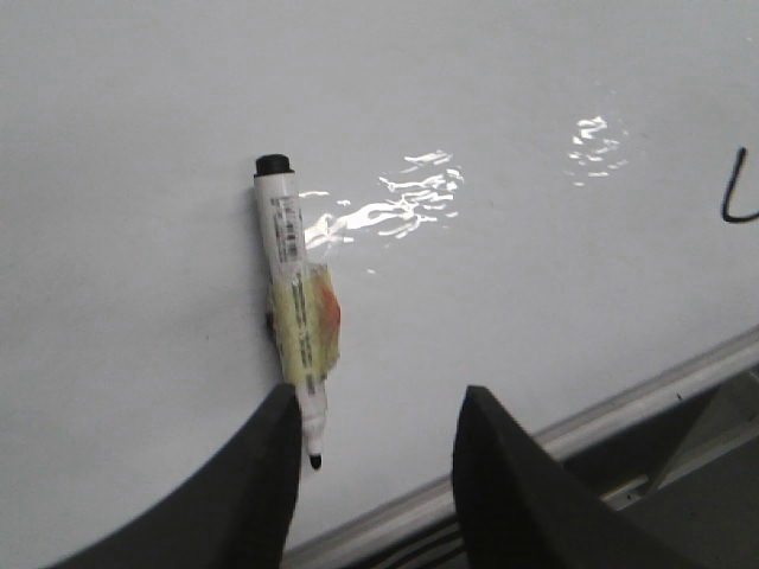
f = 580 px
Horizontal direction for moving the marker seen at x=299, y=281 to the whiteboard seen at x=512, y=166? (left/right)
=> right
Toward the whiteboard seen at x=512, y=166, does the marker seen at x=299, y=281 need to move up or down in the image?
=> up
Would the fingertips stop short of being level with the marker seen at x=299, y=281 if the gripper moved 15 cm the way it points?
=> No
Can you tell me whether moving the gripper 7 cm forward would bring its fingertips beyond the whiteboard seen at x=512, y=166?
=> No
